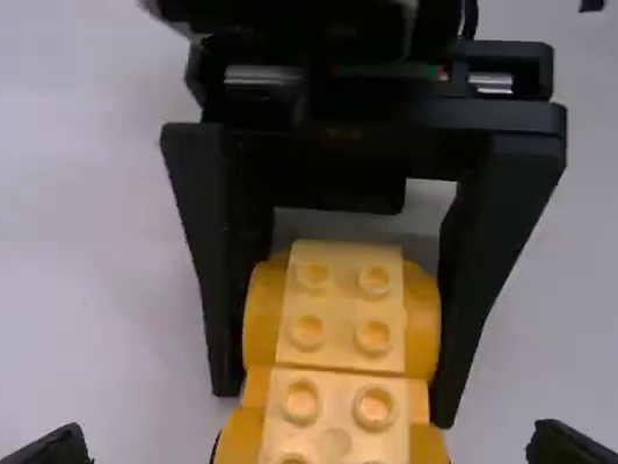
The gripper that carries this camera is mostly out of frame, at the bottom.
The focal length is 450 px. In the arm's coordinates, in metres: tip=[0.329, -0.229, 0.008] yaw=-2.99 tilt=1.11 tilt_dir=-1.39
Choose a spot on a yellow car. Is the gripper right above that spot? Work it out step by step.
Yellow car: at (333, 452)
Where the gripper would land: (311, 458)
Error right in the image ≈ 0.005 m
Error up in the image ≈ 0.001 m
Image right, in the arm's axes = (cos(yaw), sin(yaw)) = (cos(-2.99), sin(-2.99)) = (-0.989, -0.151)
Image up, in the arm's axes = (-sin(yaw), cos(yaw)) = (0.151, -0.989)
Move = error right × image right + error up × image up = 0.005 × (-0.989, -0.151) + 0.001 × (0.151, -0.989) = (-0.005, -0.002) m
New position = tip + move = (0.329, -0.229) + (-0.005, -0.002) = (0.324, -0.231) m
Length of the move = √((-0.005)² + (-0.002)²) = 0.005 m
Lined up (within 0.02 m)? 0.005 < 0.02, so yes
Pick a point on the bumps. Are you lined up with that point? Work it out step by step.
Bumps: at (375, 408)
Where the gripper would land: (311, 458)
Error right in the image ≈ 0.015 m
Error up in the image ≈ 0.012 m
Image right, in the arm's axes = (cos(yaw), sin(yaw)) = (cos(-2.99), sin(-2.99)) = (-0.989, -0.151)
Image up, in the arm's axes = (-sin(yaw), cos(yaw)) = (0.151, -0.989)
Move = error right × image right + error up × image up = 0.015 × (-0.989, -0.151) + 0.012 × (0.151, -0.989) = (-0.013, -0.014) m
New position = tip + move = (0.329, -0.229) + (-0.013, -0.014) = (0.316, -0.243) m
Length of the move = √((-0.013)² + (-0.014)²) = 0.019 m
Lined up (within 0.02 m)? 0.019 < 0.02, so yes
